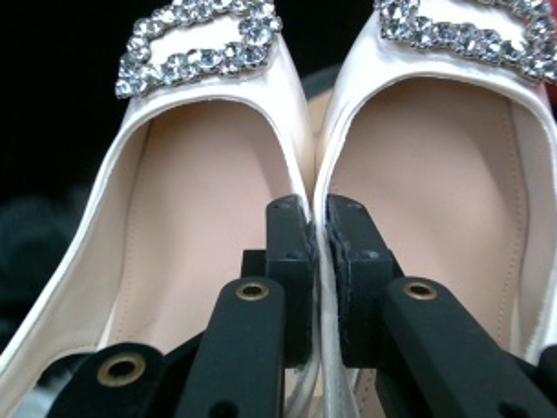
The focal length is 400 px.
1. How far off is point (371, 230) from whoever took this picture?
8.7 cm.
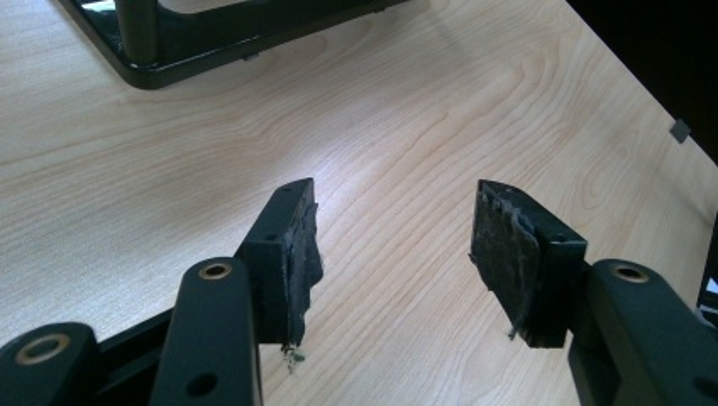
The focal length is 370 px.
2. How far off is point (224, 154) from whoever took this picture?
19.0 cm.
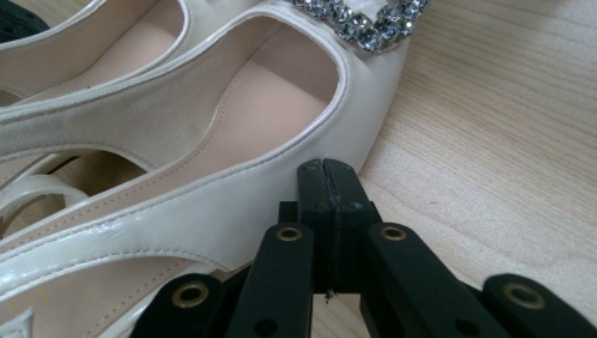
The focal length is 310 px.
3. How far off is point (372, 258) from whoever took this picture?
6.8 cm.
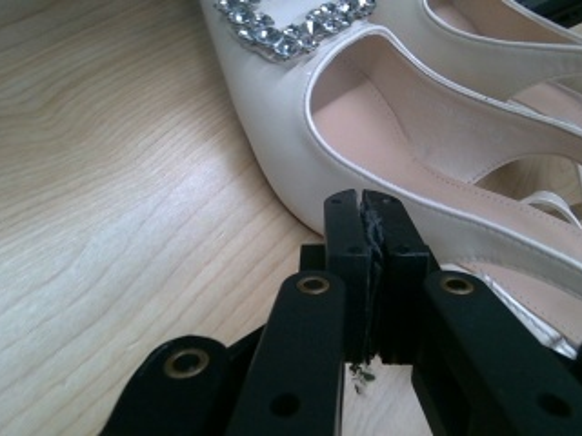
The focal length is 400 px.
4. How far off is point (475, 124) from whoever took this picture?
15.1 cm.
